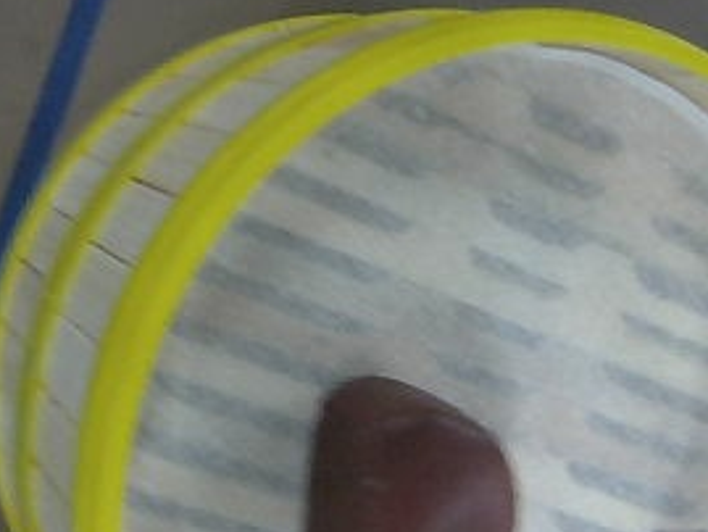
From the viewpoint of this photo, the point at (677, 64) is 294mm away.
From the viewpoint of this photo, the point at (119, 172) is 299mm away.
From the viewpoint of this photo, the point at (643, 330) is 346mm away.
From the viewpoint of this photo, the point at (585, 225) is 332mm away.
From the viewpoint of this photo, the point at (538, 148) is 320mm away.
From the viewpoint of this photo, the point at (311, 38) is 304mm away.
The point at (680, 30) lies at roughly 444mm from the camera.
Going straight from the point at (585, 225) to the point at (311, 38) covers 88mm.
